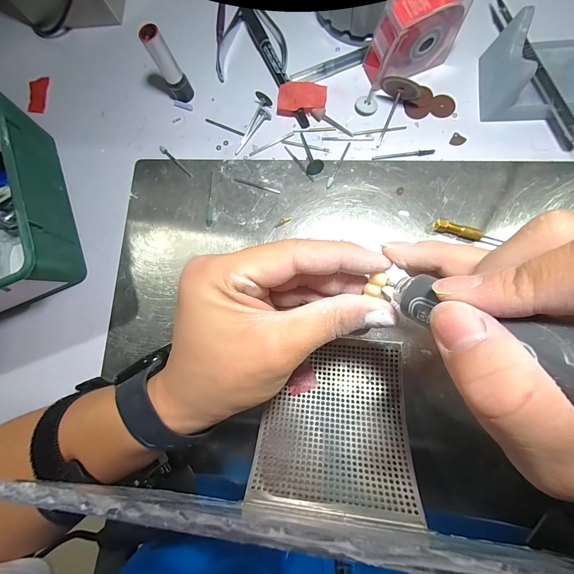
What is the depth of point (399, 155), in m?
0.230
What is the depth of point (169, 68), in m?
0.231
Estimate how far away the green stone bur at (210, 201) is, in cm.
24.7
